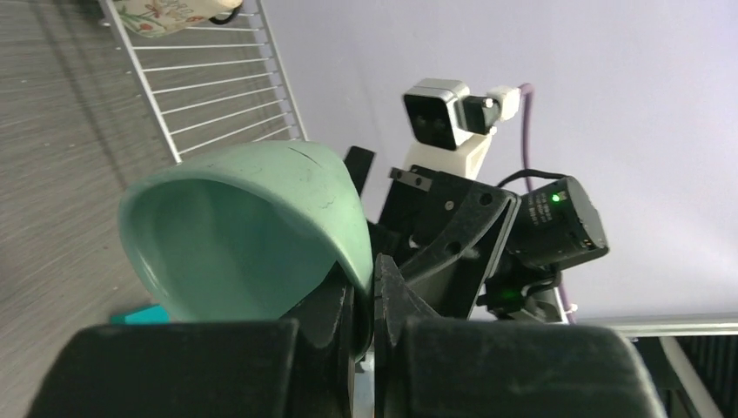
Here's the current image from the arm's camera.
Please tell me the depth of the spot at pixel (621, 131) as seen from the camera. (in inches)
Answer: 26 inches.
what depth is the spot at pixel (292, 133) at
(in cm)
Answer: 77 centimeters.
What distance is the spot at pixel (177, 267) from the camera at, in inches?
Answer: 6 inches.
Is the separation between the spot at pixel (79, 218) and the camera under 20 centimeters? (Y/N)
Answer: N.
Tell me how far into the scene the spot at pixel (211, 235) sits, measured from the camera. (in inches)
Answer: 6 inches.
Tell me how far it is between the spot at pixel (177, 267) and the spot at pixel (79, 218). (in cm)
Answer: 31 centimeters.
